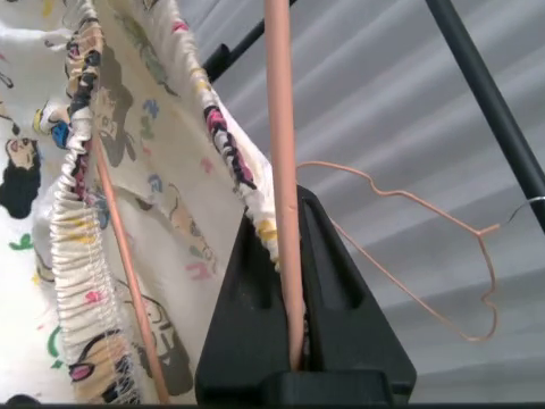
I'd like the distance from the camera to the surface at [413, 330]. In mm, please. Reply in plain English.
The range from the camera to the surface at [413, 330] is 1054 mm.
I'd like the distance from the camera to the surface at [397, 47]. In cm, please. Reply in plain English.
In this image, the depth of the surface at [397, 47] is roughly 117.8 cm.
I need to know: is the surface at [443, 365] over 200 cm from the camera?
Nope
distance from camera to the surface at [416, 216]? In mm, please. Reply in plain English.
From the lens, the surface at [416, 216] is about 1095 mm away.
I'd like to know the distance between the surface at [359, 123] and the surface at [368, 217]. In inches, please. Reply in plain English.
Straight-line distance, the surface at [359, 123] to the surface at [368, 217]: 12.5 in.
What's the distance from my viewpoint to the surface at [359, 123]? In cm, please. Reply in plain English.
In camera coordinates, the surface at [359, 123] has a depth of 125.1 cm.
